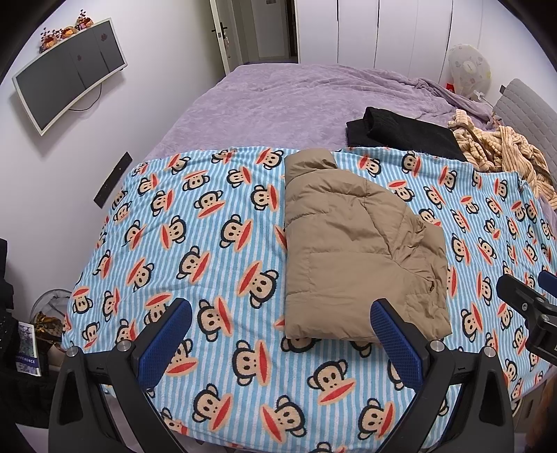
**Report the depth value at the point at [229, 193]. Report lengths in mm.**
about 527 mm

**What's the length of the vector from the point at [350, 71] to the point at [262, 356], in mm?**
about 1468 mm

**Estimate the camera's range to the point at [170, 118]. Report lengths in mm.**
about 1552 mm

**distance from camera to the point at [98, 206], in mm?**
about 1043 mm

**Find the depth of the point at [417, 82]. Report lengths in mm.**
about 925 mm

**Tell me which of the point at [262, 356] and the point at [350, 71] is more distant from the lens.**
the point at [350, 71]

